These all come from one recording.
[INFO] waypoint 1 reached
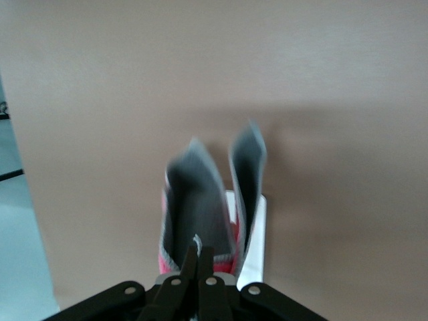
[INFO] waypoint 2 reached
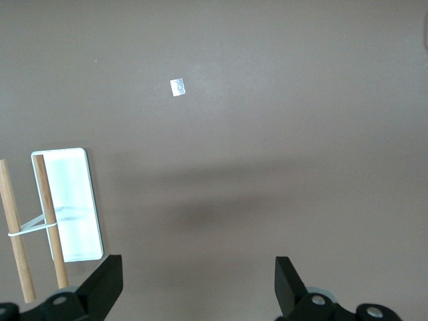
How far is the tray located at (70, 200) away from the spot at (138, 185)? 14.3 cm
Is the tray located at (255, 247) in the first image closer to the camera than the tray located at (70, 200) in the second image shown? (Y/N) Y
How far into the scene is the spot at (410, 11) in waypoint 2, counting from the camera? 47.7 cm
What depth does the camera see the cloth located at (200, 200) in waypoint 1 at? 22.0 cm
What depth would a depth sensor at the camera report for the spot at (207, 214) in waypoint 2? 53.8 cm
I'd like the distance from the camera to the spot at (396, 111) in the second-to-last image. 29.4 cm
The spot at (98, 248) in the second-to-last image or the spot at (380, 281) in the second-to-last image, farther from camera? the spot at (98, 248) in the second-to-last image
